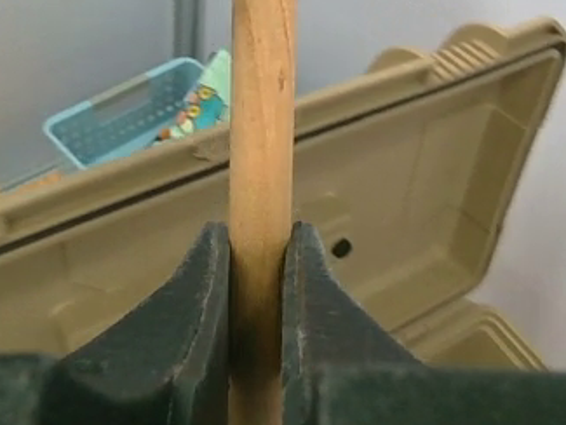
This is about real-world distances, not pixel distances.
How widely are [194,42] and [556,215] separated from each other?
50.6 cm

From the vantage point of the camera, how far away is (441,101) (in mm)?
399

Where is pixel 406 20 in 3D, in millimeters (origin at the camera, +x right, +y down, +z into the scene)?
(113, -176, 604)

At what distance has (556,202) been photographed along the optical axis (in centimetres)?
57.9

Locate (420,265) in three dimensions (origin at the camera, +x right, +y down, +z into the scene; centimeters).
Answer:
(10.6, 4.0, 52.4)

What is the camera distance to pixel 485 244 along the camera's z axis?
19.76 inches

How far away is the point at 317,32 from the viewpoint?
701 mm

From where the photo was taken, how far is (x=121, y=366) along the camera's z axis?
0.077 meters

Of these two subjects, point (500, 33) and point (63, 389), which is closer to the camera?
point (63, 389)

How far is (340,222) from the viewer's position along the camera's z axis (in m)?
0.399

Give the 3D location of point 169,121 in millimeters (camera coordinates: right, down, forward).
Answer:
(-144, -117, 861)

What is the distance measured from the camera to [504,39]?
1.130 ft

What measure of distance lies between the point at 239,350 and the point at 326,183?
0.914 feet

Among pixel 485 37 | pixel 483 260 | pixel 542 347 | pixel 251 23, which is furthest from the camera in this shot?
pixel 542 347

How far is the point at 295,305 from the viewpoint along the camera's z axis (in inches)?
3.88

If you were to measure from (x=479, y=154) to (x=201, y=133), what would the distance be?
10.11 inches

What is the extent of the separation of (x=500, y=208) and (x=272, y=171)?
0.381 meters

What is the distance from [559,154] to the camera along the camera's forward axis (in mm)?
552

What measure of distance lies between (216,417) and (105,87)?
81.8 cm

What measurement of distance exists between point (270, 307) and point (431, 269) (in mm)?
446

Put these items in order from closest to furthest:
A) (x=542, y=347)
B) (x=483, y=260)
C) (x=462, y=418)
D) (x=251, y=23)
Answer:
(x=462, y=418), (x=251, y=23), (x=483, y=260), (x=542, y=347)

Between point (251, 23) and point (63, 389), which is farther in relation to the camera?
point (251, 23)

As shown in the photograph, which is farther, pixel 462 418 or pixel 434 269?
pixel 434 269
